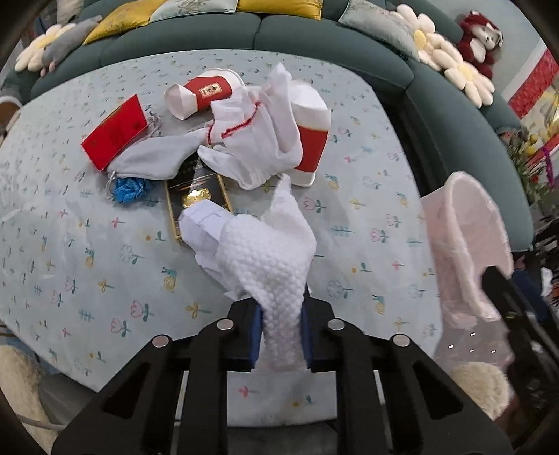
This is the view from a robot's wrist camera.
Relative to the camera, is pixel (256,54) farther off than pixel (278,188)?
Yes

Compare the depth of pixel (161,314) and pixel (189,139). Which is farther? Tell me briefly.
Farther: pixel (189,139)

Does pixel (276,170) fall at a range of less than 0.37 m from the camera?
Yes

